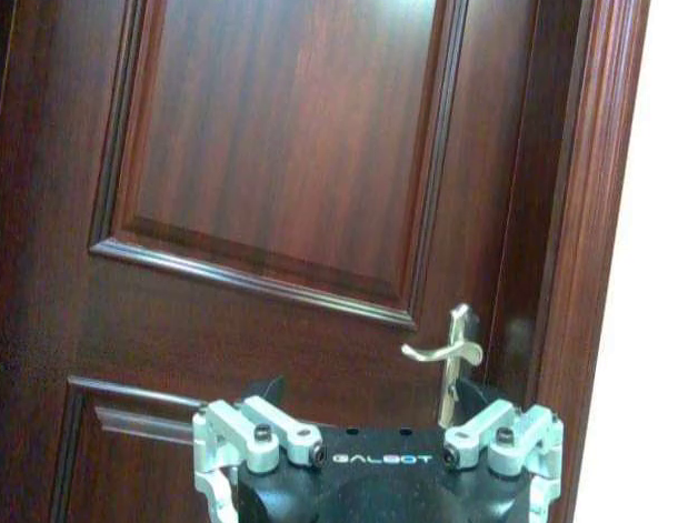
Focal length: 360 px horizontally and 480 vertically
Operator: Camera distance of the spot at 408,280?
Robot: 53.1cm or so.
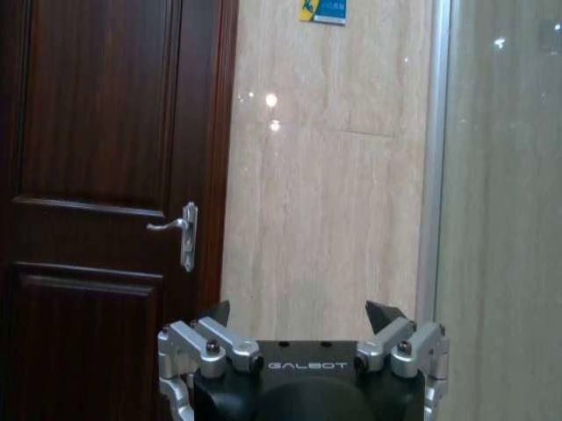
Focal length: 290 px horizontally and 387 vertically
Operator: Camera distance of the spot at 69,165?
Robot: 81.8cm or so.
